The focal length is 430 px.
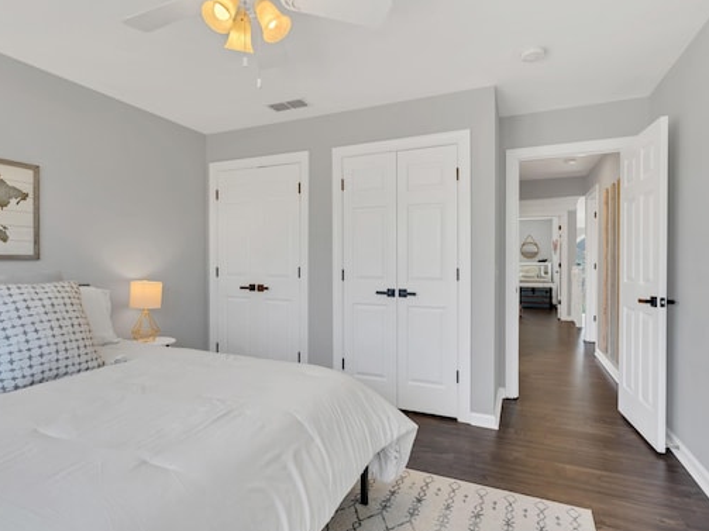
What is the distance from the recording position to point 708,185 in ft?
7.88

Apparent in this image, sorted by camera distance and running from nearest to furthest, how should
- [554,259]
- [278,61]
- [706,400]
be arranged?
[278,61], [706,400], [554,259]

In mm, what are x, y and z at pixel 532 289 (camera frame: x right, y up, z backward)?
(4083, -561, -10321)

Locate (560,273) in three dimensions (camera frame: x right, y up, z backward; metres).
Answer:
(4.27, -0.18, -9.35)

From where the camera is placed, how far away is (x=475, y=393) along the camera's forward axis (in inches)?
124

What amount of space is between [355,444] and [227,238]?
275 cm

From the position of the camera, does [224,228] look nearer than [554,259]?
Yes

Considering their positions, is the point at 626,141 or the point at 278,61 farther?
the point at 626,141

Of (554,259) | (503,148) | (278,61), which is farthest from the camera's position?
(554,259)

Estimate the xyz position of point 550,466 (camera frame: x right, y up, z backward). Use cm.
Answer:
(111, -116, -255)

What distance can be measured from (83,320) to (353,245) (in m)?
2.05

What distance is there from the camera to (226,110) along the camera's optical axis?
3.42 meters

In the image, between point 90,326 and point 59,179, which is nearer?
point 90,326

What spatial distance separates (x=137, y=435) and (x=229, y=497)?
37cm

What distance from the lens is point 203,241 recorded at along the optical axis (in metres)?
3.99

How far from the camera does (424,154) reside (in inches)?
129

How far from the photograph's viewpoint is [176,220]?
145 inches

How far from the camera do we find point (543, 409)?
3527 mm

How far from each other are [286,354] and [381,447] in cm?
205

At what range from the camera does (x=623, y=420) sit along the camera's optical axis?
3319 millimetres

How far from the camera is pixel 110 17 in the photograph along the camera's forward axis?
82.1 inches

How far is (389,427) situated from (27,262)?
94.2 inches

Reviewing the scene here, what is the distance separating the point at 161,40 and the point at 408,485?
2768 mm
